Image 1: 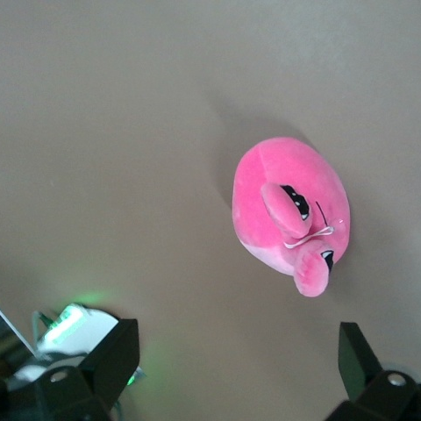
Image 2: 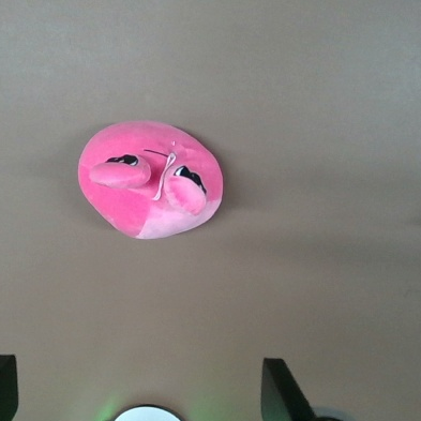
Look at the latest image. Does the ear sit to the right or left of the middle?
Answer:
left
